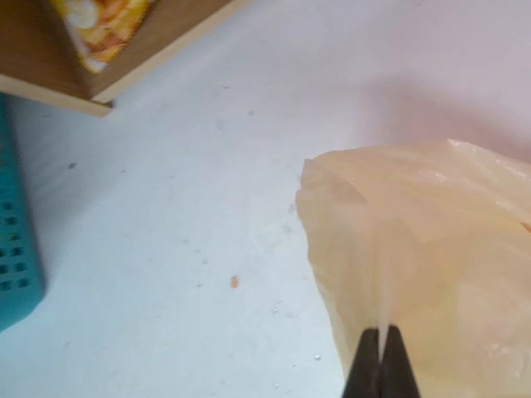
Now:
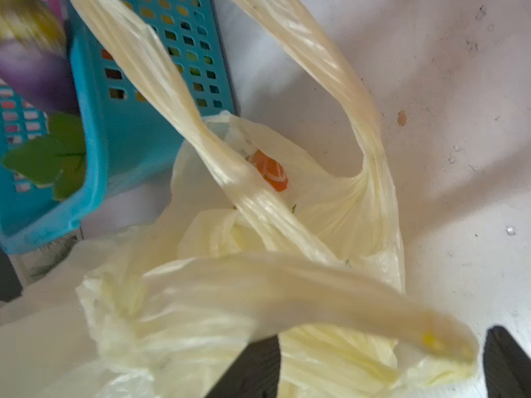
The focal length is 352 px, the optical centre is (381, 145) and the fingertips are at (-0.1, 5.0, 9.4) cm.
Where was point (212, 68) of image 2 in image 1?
[19, 243]
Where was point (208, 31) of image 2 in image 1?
[16, 203]
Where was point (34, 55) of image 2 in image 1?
out of view
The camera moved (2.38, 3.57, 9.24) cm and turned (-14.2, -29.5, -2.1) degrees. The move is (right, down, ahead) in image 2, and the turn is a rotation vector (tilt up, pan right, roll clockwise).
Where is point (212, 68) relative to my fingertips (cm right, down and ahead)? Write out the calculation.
Match in image 1: (19, 243)
Lens distortion: small
Corrected for the turn = (19, 243) rotated by (14.2, 29.5, 2.1) degrees = (282, 131)
Shift in x = 282 - 212 = 70 px
Pixels from centre = 282 - 381 = -99 px
Depth = (focal length * move right - pixels from centre * move ahead) / shift = (352 * 2.38 - (-99) * 9.24) / 70 = (837.76 - (-914.76)) / 70 = 1752.52 / 70 = 25.0 cm
Right of the camera ~ -12.0 cm
Down from the camera ~ -5.2 cm
From the fingertips = (right, down, depth) - fingertips = (-12.0, -5.2, 25.0) - (-0.1, 5.0, 9.4) = (-11.9, -10.2, 15.6) cm
Would closing now pinch that exact spot? no
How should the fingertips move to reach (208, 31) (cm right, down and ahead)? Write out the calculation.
Match in image 1: (16, 203)
Lens distortion: small, but non-square pixels can throw off triangulation
Depth ~ 26.2 cm
Right of the camera ~ -12.8 cm
Down from the camera ~ -8.0 cm
From the fingertips = (right, down, depth) - fingertips = (-12.8, -8.0, 26.2) - (-0.1, 5.0, 9.4) = (-12.7, -13.0, 16.8) cm
Would closing now pinch that exact spot? no
